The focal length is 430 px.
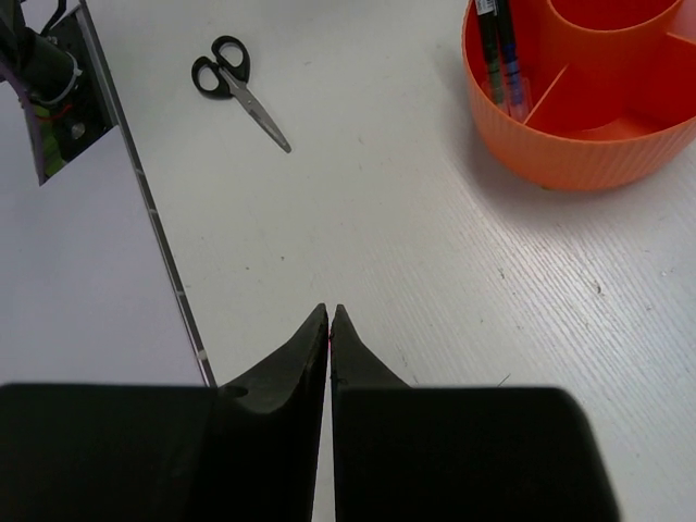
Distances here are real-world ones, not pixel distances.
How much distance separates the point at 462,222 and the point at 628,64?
0.14 meters

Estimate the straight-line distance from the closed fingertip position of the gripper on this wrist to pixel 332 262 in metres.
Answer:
0.20

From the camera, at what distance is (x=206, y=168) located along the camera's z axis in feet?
1.36

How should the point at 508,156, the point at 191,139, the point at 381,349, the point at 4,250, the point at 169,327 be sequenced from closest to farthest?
1. the point at 508,156
2. the point at 381,349
3. the point at 169,327
4. the point at 191,139
5. the point at 4,250

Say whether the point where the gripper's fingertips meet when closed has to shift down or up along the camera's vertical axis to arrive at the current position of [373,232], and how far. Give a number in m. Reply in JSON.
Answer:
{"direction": "up", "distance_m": 0.045}

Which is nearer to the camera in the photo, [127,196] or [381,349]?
[381,349]

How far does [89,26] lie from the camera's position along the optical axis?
52.1 cm

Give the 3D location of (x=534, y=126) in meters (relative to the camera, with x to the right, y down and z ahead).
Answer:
(0.106, -0.080, 0.241)

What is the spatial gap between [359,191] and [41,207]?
0.39m

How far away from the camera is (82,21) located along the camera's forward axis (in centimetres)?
52.5

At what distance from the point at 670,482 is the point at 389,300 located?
0.668 ft

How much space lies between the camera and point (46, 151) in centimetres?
50.1

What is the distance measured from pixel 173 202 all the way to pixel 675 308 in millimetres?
420

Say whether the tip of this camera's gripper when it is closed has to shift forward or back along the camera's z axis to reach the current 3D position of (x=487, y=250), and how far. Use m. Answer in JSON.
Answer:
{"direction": "forward", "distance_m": 0.161}

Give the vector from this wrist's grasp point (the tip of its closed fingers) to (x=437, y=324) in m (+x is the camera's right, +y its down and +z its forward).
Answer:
(0.072, 0.025, 0.162)

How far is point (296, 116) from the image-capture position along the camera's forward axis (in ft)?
1.28

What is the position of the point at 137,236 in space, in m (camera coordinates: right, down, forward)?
(-0.212, -0.031, 0.426)

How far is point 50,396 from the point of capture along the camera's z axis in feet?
0.11

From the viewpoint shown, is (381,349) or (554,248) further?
(381,349)

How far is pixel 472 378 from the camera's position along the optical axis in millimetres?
297

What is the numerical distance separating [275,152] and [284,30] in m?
0.13

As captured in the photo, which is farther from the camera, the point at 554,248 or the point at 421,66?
the point at 421,66

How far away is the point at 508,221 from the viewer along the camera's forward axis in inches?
12.18

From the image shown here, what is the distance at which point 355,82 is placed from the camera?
0.38 meters

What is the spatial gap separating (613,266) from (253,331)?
0.28 metres

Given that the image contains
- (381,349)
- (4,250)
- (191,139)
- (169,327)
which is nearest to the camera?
(381,349)

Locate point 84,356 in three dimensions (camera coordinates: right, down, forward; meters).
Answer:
(-0.263, 0.088, 0.420)
